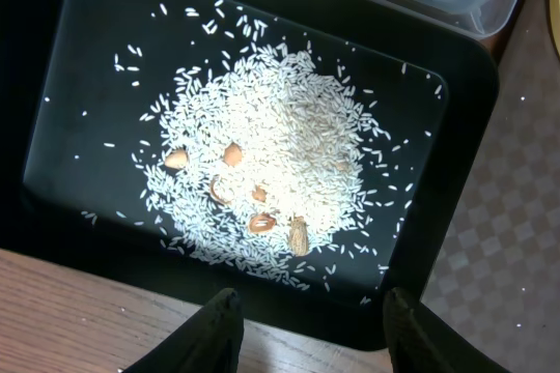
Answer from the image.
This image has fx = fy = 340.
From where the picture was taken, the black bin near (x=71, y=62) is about twenty-one centimetres away.
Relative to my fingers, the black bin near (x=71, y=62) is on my left.
